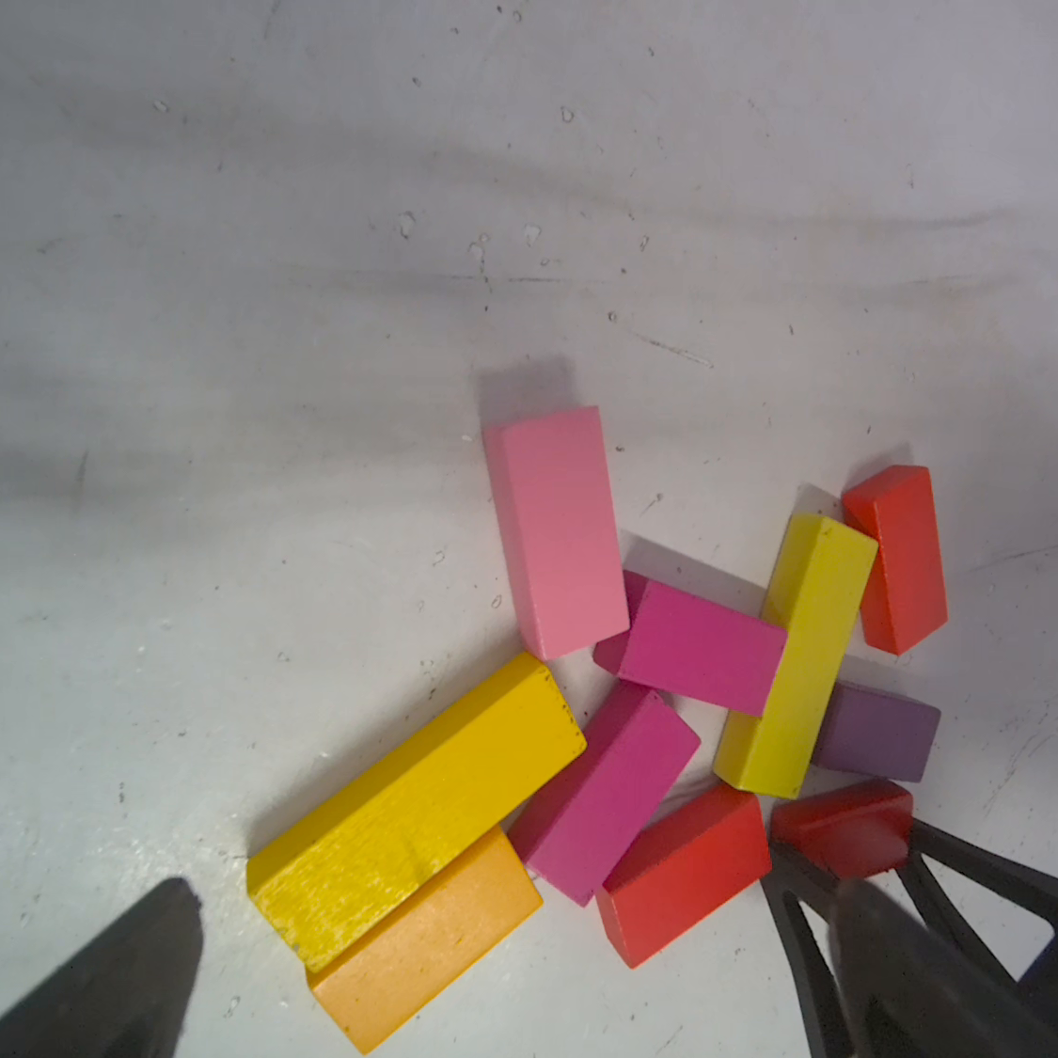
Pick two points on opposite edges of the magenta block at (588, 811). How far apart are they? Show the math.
Physical span ≈ 5.9 cm
Opposite edges: (541, 876), (667, 704)
Span in pixels = √((667 - 541)² + (876 - 704)²) = 213 px
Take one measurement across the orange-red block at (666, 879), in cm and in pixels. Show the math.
Physical span ≈ 6.2 cm
Opposite edges: (604, 924), (760, 813)
Span in pixels = √((760 - 604)² + (924 - 813)²) = 191 px
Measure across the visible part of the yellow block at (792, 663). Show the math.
Physical span ≈ 8.8 cm
Opposite edges: (753, 790), (837, 522)
Span in pixels = √((837 - 753)² + (790 - 522)²) = 281 px
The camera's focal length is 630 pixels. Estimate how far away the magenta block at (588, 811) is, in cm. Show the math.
Distance = focal length × physical span / span in pixels = 630 × 5.9 / 213 = 17.5 cm
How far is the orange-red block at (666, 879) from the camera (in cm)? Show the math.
Distance = focal length × physical span / span in pixels = 630 × 6.2 / 191 = 20.5 cm
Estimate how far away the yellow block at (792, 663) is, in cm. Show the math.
Distance = focal length × physical span / span in pixels = 630 × 8.8 / 281 = 19.7 cm
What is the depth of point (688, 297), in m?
0.187
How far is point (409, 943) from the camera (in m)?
0.167
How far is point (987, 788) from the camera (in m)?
0.290
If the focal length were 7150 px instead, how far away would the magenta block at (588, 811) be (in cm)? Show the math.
Distance = focal length × physical span / span in pixels = 7150 × 5.9 / 213 = 198.1 cm
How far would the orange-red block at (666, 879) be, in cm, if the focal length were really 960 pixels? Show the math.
Distance = focal length × physical span / span in pixels = 960 × 6.2 / 191 = 31.2 cm
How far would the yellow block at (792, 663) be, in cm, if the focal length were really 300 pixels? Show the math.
Distance = focal length × physical span / span in pixels = 300 × 8.8 / 281 = 9.4 cm
